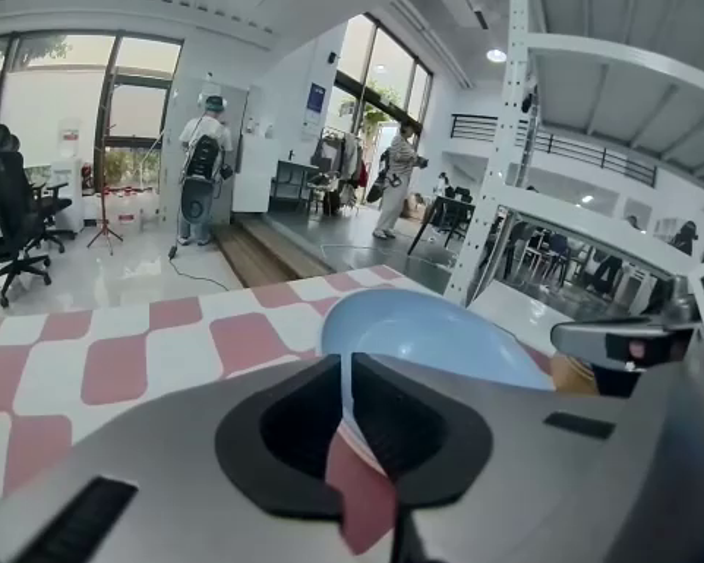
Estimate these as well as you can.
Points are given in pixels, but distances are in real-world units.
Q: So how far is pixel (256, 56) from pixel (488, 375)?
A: Approximately 3.97 meters
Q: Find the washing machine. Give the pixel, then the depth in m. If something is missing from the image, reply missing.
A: missing
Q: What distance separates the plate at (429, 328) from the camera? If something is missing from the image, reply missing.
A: Approximately 0.30 meters
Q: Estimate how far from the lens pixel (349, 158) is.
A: Approximately 3.69 meters
